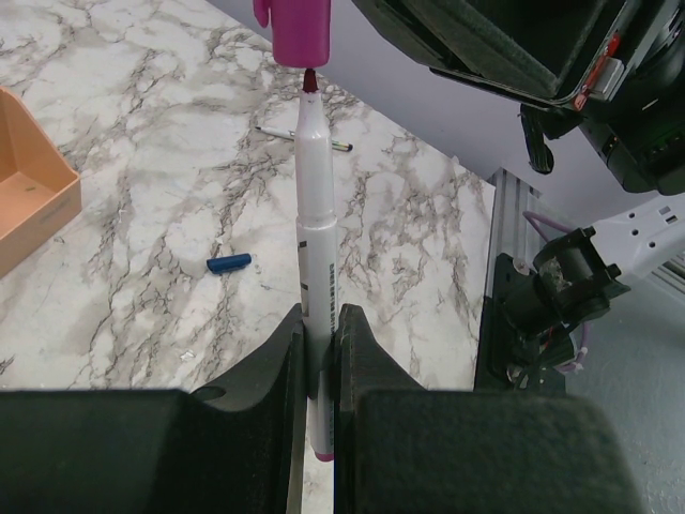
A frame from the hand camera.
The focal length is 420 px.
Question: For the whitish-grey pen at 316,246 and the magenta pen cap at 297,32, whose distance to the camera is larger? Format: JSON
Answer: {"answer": "whitish-grey pen"}

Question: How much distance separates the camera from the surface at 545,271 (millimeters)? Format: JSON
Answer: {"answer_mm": 462}

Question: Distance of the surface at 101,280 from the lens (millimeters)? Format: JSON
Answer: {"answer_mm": 344}

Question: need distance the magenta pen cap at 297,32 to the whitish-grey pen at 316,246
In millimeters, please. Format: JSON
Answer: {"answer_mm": 45}

